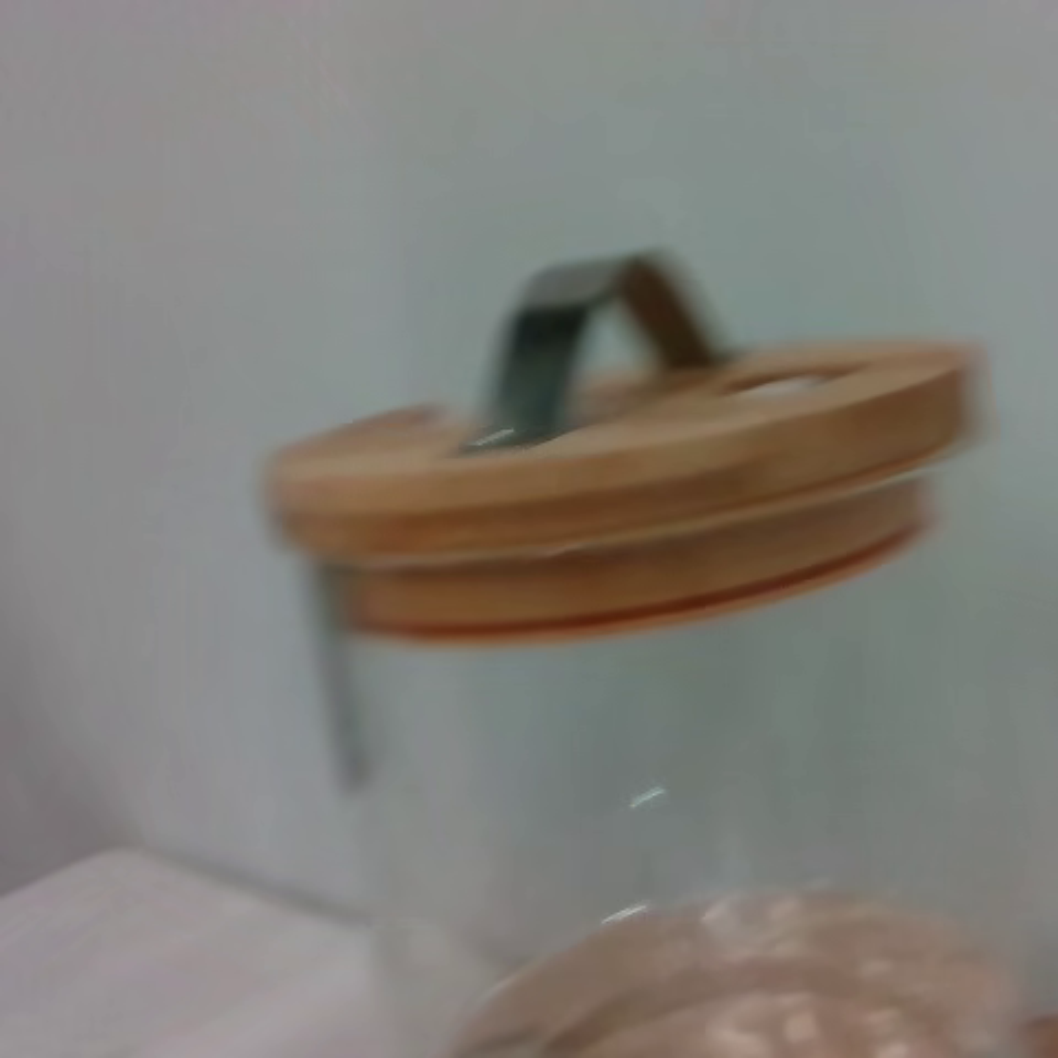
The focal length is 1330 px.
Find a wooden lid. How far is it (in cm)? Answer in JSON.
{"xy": [649, 468], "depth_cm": 25.3}
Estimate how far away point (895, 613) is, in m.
0.464
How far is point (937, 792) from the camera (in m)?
0.477
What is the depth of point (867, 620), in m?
0.473
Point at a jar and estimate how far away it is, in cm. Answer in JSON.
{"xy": [684, 770], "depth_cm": 54.4}
